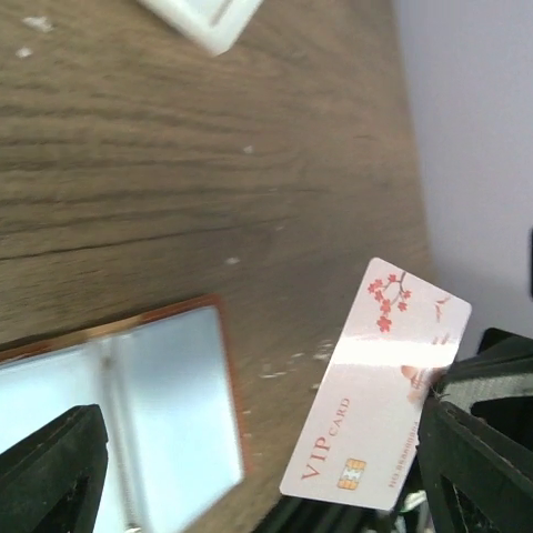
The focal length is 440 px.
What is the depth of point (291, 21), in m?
0.357
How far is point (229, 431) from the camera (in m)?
0.230
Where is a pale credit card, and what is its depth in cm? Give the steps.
Position in the image: (355, 449)
Edge pixels: (335, 501), (423, 281)
Apparent size = √((423 - 335)² + (501 - 281)²) = 237 px
Real size ≈ 8.4 cm
Distance from the camera = focal length · real size / apparent size = 440 · 8.4 / 237 = 15.6 cm
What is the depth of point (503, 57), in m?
0.606
